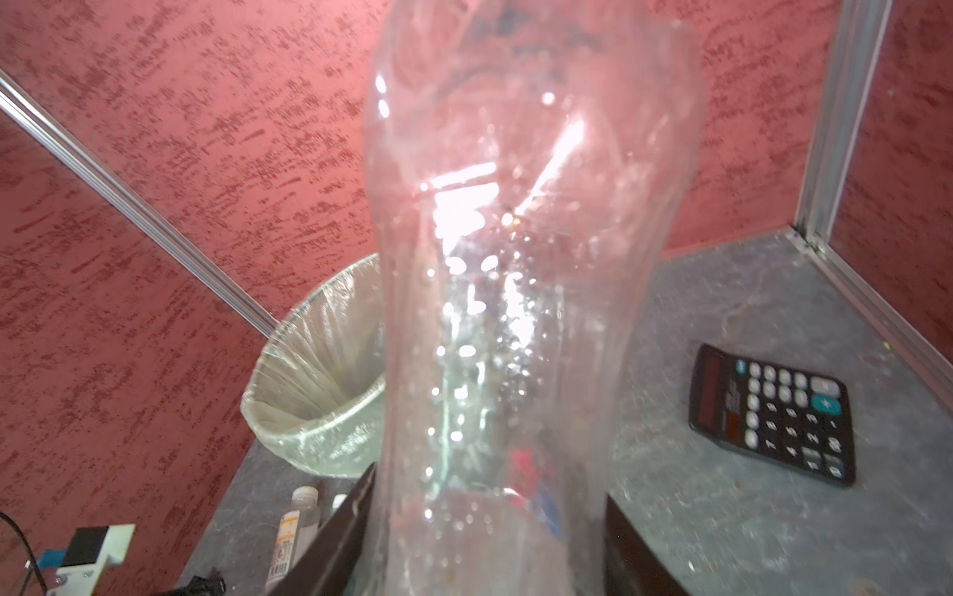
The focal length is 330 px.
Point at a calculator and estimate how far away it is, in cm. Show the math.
Pixel: (773, 413)
Edge pixels: (765, 459), (789, 367)
Apparent span = sqrt((789 - 765)^2 + (459 - 367)^2) = 95 px
Physical span: about 11.5 cm
Distance from the camera = focal length * physical span / apparent span = 330 * 11.5 / 95 = 39.9 cm
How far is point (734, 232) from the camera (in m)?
0.605
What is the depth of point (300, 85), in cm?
51.4
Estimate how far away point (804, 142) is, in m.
0.500
